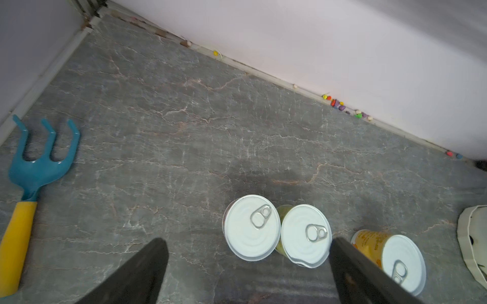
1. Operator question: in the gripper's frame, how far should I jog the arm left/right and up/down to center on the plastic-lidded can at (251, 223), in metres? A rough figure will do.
0.01 to the right, then 0.09 down
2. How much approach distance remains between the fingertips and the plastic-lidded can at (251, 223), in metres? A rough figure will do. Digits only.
0.10
